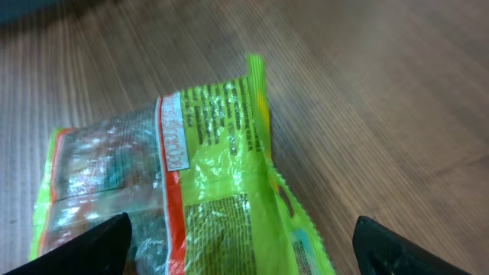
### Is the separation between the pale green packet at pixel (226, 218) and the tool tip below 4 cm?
yes

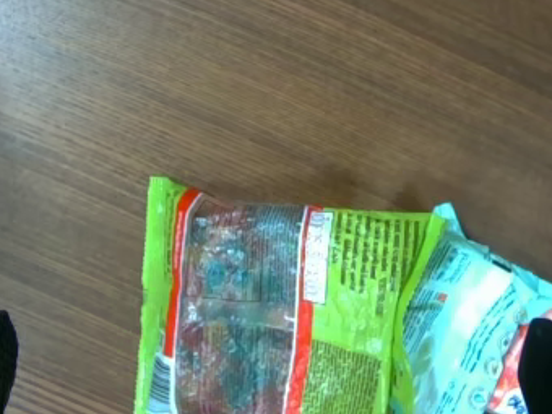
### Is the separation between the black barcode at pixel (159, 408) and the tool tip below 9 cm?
no

